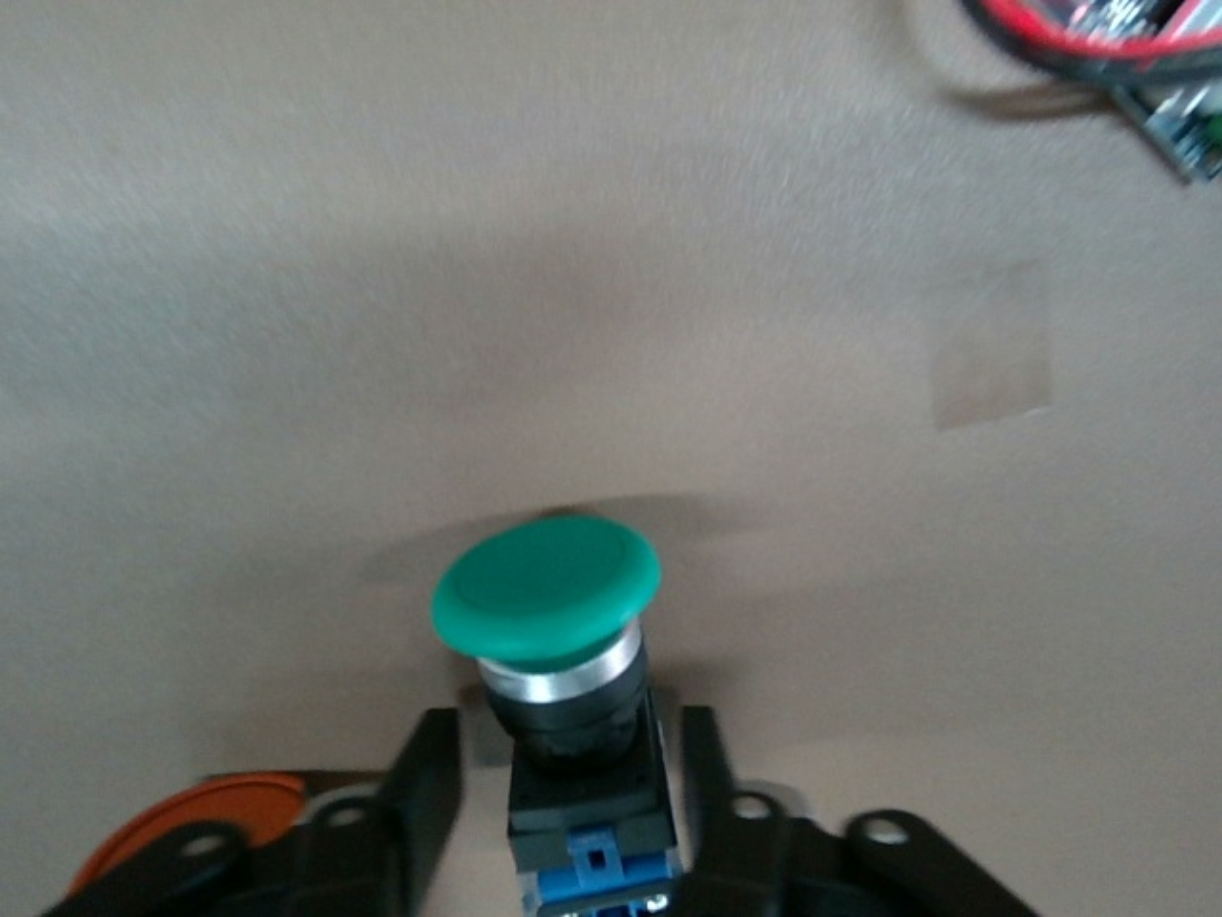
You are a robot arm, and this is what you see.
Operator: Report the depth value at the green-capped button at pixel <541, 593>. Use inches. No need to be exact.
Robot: approx. 5 inches
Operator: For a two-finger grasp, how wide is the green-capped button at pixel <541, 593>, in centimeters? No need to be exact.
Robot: approx. 4 centimeters
